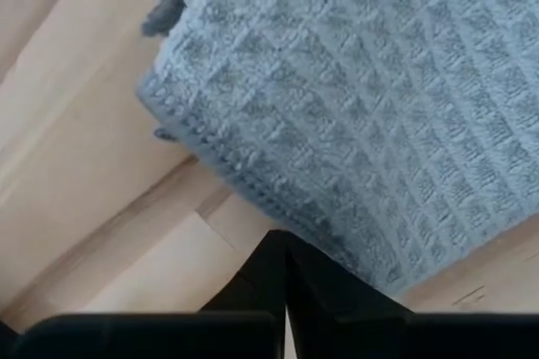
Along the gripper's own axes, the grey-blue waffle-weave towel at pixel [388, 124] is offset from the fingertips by 23mm right, 42mm up and 13mm back.
